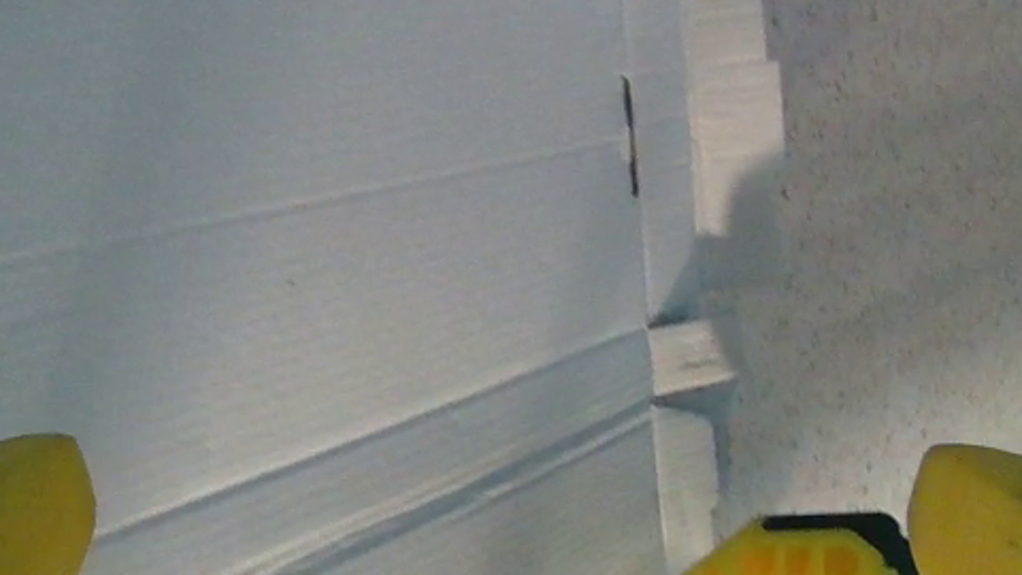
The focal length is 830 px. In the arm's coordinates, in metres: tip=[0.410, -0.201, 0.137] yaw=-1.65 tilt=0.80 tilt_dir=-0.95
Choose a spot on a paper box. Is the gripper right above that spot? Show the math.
Paper box: at (273, 141)
Going straight down, the gripper lands at: (168, 332)
Error right in the image ≈ 0.025 m
Error up in the image ≈ 0.045 m
Image right, in the arm's axes = (cos(yaw), sin(yaw)) = (cos(-1.65), sin(-1.65)) = (-0.079, -0.997)
Image up, in the arm's axes = (-sin(yaw), cos(yaw)) = (0.997, -0.079)
Move = error right · image right + error up · image up = 0.025 · (-0.079, -0.997) + 0.045 · (0.997, -0.079) = (0.043, -0.028) m
Goal = tip + move = (0.410, -0.201) + (0.043, -0.028) = (0.453, -0.229) m
Length of the move = √(0.043² + (-0.028)²) = 0.051 m
Lined up (within 0.02 m)? 0.051 ≥ 0.02, so no
